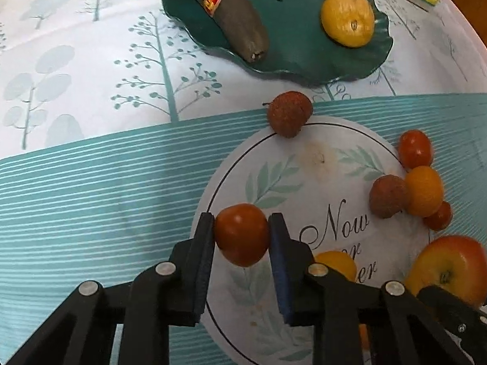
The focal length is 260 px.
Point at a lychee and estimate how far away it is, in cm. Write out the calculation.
Location: (289, 113)
Opposite edges: (272, 129), (306, 96)
Span in pixels = sqrt((306 - 272)**2 + (129 - 96)**2) = 47 px
Real span ~ 3.2 cm
Distance from the camera = focal length * real span / span in pixels = 260 * 3.2 / 47 = 17.7 cm
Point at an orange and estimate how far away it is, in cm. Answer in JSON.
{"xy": [347, 18], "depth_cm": 18.6}
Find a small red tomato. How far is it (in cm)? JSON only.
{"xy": [242, 234], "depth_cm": 10.7}
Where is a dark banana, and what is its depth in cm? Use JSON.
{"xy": [226, 7], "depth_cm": 17.7}
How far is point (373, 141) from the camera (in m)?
0.193
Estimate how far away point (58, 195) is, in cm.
14.5
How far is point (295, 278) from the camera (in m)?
0.074
